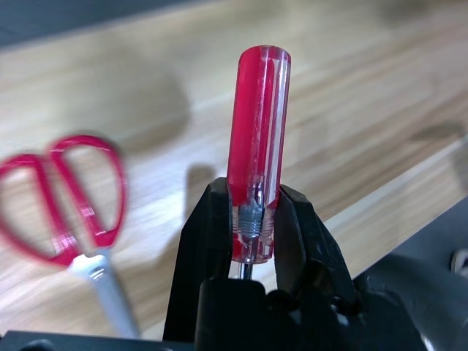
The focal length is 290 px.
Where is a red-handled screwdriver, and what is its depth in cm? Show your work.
Position in the image: (259, 118)
Opposite edges: (229, 160), (280, 164)
Apparent size = sqrt((280 - 229)^2 + (164 - 160)^2) = 51 px
Physical size ≈ 2.3 cm
Depth = focal length * physical size / apparent size = 290 * 2.3 / 51 = 13.1 cm
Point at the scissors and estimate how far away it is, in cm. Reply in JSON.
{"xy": [93, 267], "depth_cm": 20.1}
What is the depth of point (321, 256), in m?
0.086
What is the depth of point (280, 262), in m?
0.107
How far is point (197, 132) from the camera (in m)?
0.242
